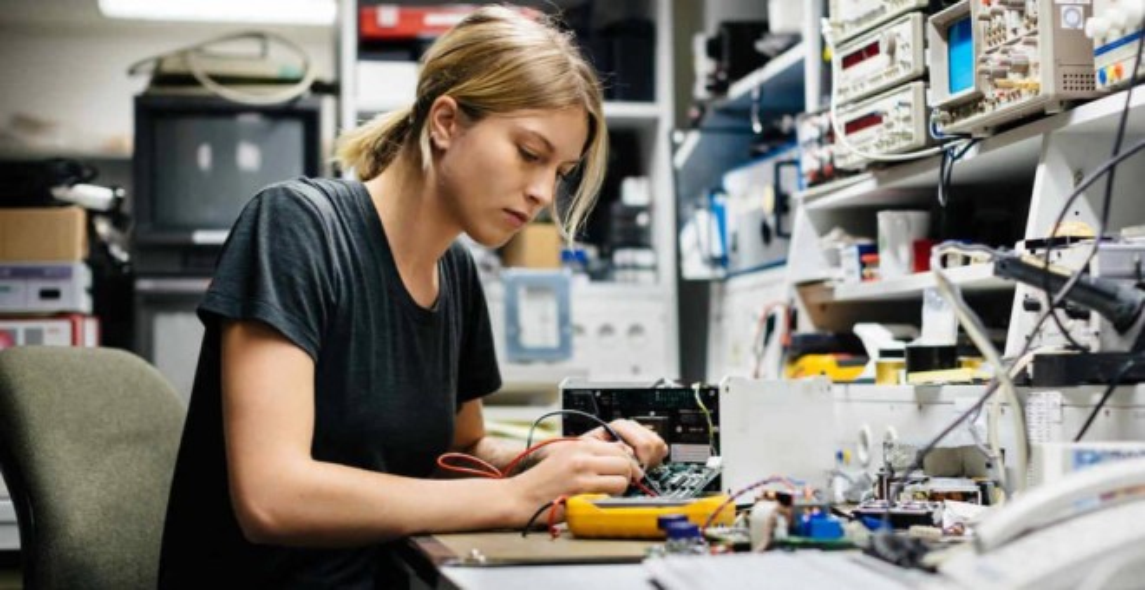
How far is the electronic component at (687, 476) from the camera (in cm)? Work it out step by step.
Endpoints: (646, 482), (720, 473)
True size ≈ 9.6 cm
Apparent size = √((720 - 646)² + (482 - 473)²) = 75 px
Focal length ≈ 1240 px
Depth = focal length · true size / apparent size = 1240 · 9.6 / 75 = 158.7 cm
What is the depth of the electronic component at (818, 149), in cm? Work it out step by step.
Endpoints: (803, 114), (824, 183)
True size ≈ 14.4 cm
Apparent size = √((824 - 803)² + (183 - 114)²) = 72 px
Depth = focal length · true size / apparent size = 1240 · 14.4 / 72 = 248.0 cm
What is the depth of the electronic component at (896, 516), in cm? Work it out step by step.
Endpoints: (850, 512), (935, 513)
True size ≈ 9.2 cm
Apparent size = √((935 - 850)² + (513 - 512)²) = 85 px
Depth = focal length · true size / apparent size = 1240 · 9.2 / 85 = 134.2 cm
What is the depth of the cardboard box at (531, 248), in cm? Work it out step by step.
Endpoints: (500, 250), (562, 249)
True size ≈ 17.8 cm
Apparent size = √((562 - 500)² + (250 - 249)²) = 62 px
Depth = focal length · true size / apparent size = 1240 · 17.8 / 62 = 356.0 cm
